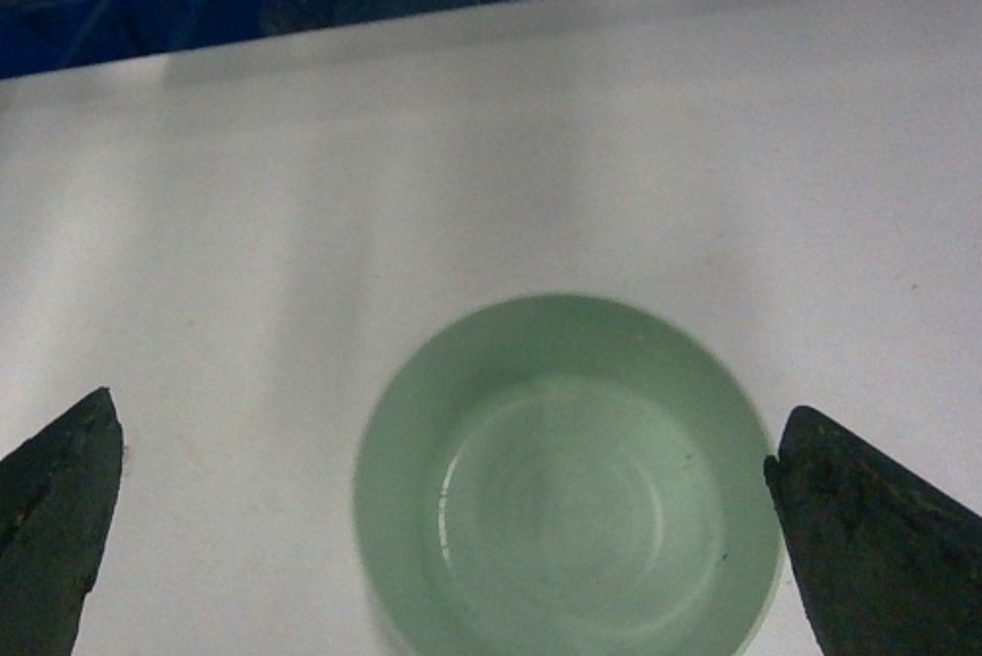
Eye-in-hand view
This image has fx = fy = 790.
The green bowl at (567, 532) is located 170 millimeters from the end effector's fingertips.
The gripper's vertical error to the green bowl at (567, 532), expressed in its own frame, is 133 millimeters down.
